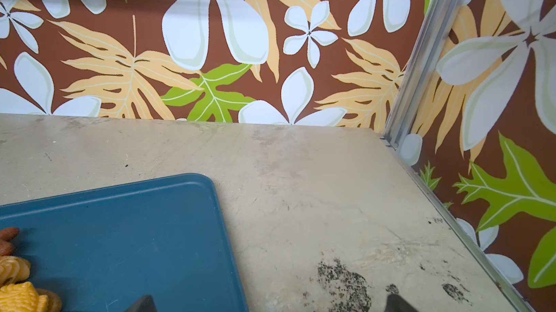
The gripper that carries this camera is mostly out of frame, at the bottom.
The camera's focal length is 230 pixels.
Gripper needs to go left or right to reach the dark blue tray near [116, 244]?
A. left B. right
A
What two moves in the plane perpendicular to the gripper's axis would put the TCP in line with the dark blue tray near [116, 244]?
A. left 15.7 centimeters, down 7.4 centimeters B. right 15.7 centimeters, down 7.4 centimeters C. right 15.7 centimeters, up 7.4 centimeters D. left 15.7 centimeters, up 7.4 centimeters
A
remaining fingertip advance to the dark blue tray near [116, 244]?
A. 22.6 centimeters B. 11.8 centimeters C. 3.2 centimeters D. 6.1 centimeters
B
